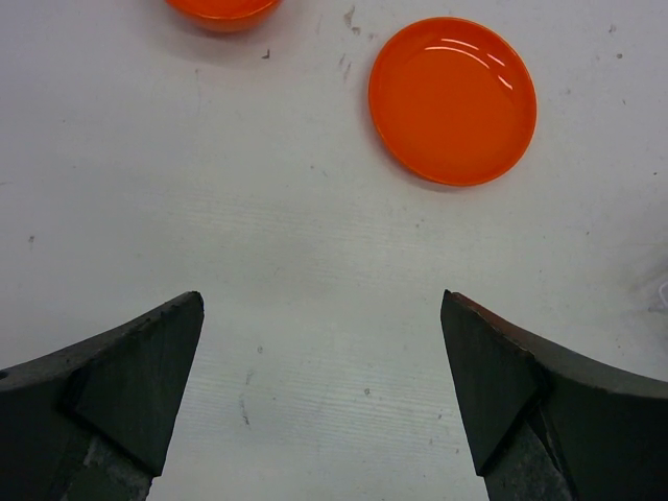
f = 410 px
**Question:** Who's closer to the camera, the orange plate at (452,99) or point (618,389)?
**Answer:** Point (618,389)

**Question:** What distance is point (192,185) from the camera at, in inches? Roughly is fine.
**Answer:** 13 inches

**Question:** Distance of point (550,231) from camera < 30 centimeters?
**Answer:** No

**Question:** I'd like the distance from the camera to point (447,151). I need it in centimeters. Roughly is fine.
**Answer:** 35 centimeters

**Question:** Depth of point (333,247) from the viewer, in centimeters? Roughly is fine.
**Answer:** 34 centimeters

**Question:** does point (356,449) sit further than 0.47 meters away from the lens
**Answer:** No

